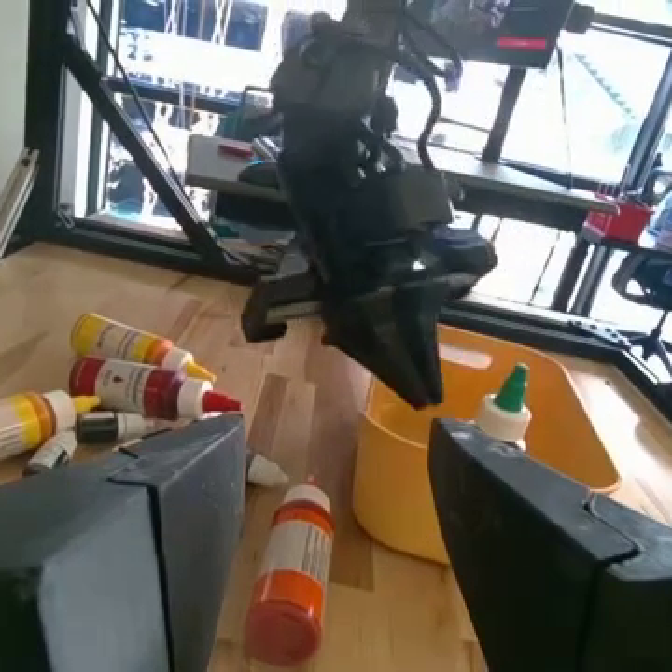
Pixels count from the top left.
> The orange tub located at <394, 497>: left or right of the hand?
right
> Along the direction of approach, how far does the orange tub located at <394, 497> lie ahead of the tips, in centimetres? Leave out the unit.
19.2
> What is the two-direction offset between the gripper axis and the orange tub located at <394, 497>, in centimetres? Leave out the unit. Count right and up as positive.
5.0, -14.7
